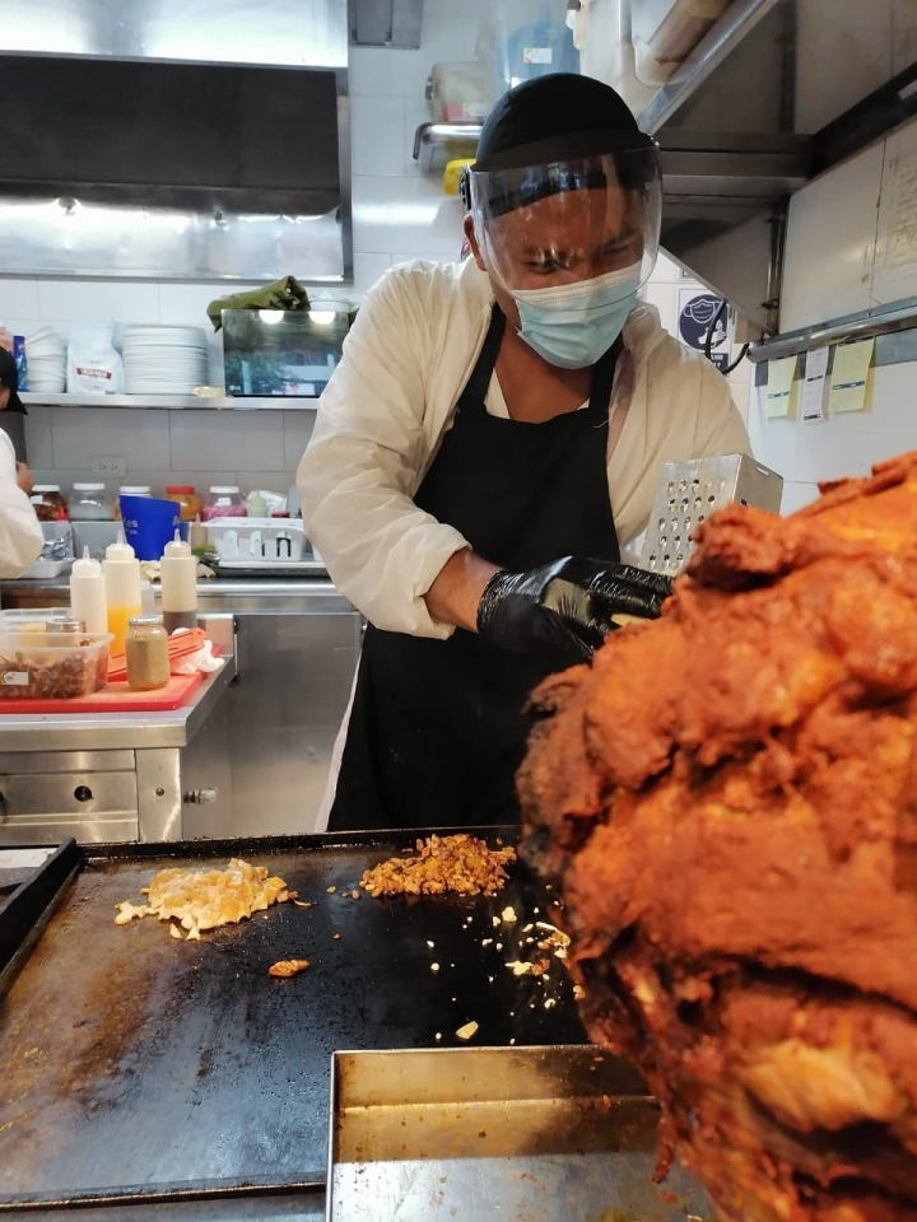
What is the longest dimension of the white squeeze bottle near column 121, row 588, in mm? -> 206 millimetres
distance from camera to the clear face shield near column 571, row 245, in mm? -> 1404 millimetres
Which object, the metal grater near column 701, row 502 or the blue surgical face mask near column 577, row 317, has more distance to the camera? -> The blue surgical face mask
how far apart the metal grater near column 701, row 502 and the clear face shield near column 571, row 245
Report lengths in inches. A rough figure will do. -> 18 inches
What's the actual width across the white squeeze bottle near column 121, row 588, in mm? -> 56 millimetres
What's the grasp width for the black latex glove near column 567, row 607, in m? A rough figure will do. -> 0.10 metres
